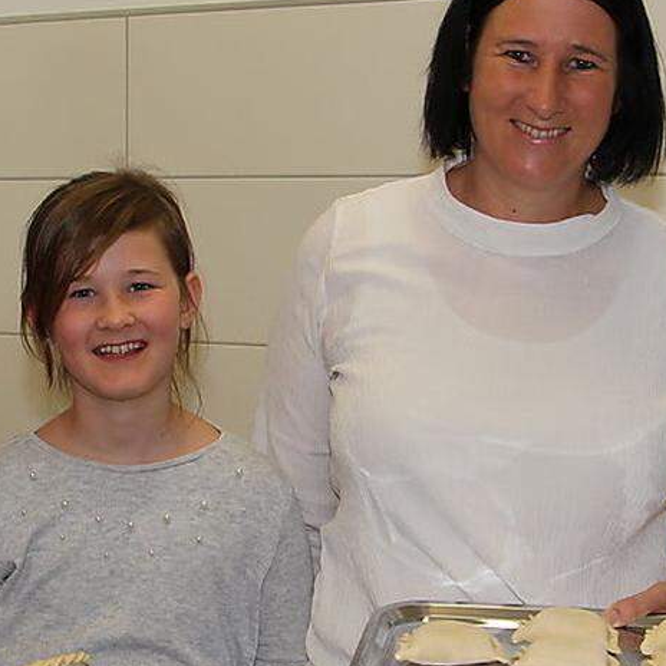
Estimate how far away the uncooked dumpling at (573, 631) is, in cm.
155.1
